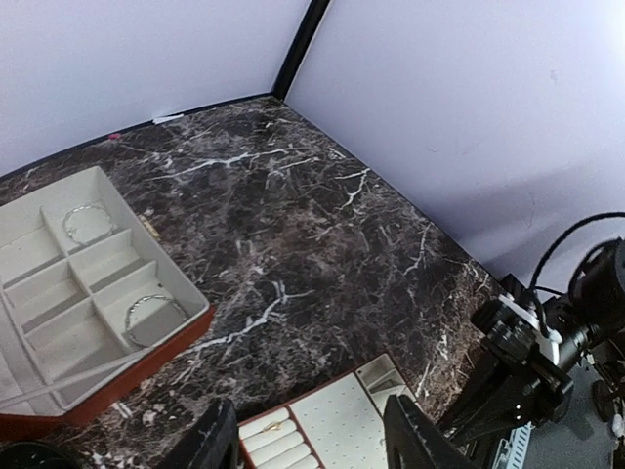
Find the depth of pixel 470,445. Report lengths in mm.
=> 360 mm
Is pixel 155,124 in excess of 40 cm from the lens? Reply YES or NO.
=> YES
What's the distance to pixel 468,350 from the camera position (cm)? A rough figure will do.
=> 47 cm
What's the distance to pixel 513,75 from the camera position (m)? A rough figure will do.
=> 0.51 m
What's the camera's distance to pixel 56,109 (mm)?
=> 369 mm
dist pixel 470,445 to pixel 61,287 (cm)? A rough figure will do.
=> 54 cm
